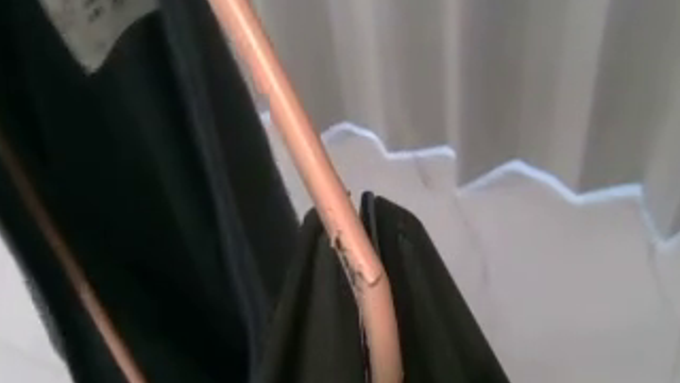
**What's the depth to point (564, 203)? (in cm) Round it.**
143 cm

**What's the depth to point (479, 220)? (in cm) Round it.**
143 cm

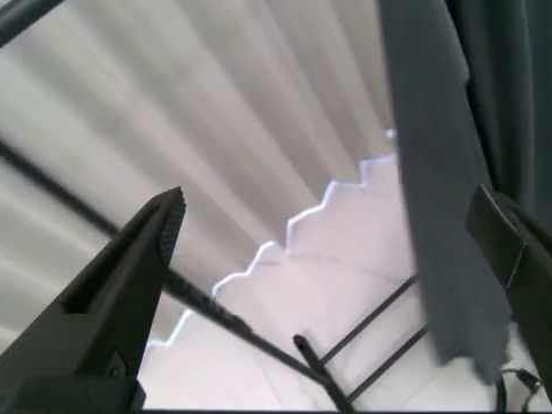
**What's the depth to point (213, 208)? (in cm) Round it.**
134 cm

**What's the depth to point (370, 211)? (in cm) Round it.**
141 cm

